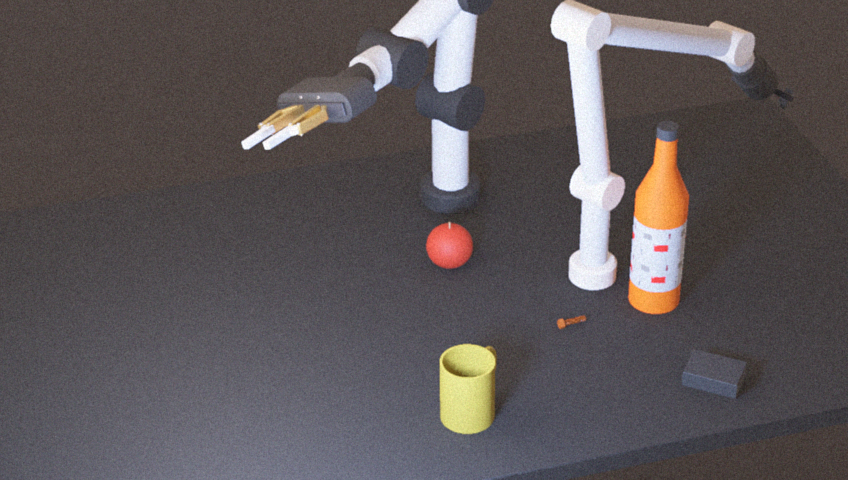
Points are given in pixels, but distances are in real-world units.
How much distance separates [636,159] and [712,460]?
2.223ft

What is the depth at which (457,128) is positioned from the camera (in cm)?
251.7

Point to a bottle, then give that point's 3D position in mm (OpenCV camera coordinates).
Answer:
(659, 229), at (339, -15, 2291)

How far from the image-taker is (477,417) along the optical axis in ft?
7.036

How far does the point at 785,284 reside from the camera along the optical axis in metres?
2.432

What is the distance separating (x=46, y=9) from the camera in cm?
474.8

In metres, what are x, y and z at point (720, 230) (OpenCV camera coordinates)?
(0.477, -0.015, 2.557)

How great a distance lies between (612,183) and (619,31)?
24.4cm

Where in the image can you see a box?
[714,373]

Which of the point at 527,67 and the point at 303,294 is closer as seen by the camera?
the point at 303,294

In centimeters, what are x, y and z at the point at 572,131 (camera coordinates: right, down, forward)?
(26.4, -19.3, 282.3)

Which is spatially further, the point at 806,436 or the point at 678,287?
the point at 806,436

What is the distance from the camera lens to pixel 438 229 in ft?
8.062

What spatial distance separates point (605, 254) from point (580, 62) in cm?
35.7

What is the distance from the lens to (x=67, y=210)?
263.3cm

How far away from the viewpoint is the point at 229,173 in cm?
396.2

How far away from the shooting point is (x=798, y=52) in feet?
14.608

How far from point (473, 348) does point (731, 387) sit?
1.197 ft

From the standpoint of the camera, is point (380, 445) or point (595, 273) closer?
point (380, 445)
